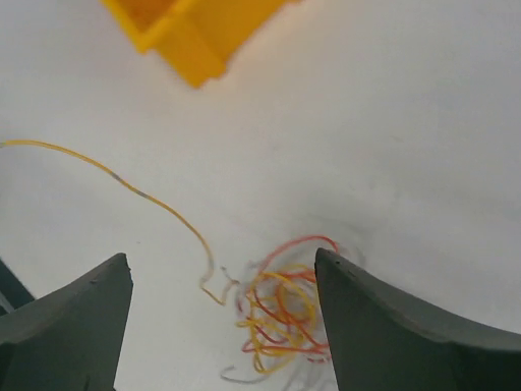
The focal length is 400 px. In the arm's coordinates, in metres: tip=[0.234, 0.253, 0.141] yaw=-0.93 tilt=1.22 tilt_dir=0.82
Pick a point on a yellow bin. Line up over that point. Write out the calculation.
Yellow bin: at (192, 11)
Going straight down, the gripper lands at: (314, 290)
Offset right in the image ~ -0.054 m
Offset up in the image ~ 0.190 m
Image right, in the arm's axes = (cos(yaw), sin(yaw)) = (cos(-0.93), sin(-0.93)) = (0.598, -0.802)
Image up, in the arm's axes = (-sin(yaw), cos(yaw)) = (0.802, 0.598)
Move = offset right * image right + offset up * image up = -0.054 * (0.598, -0.802) + 0.190 * (0.802, 0.598) = (0.120, 0.157) m
Goal = tip + move = (0.234, 0.253) + (0.120, 0.157) = (0.354, 0.410) m
Length of the move = sqrt(0.120**2 + 0.157**2) = 0.198 m
Lined up before the move (within 0.02 m)? 0.198 >= 0.02, so no
